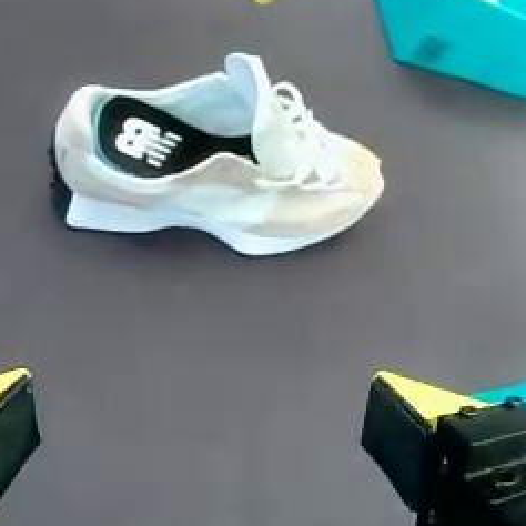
Q: Of the two ends of the x-interval covering the shoe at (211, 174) and the shoebox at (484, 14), which, left or right, is set by the shoebox? Answer in JSON.
A: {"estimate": "right"}
Q: To nest the insole onto the shoebox, which horizontal direction must the insole move as the camera sees it: left or right? Answer in JSON.
A: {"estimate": "right"}
Q: Turned upside down by a half turn, would the image show the insole in its right half? Answer in JSON.
A: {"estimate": "yes"}
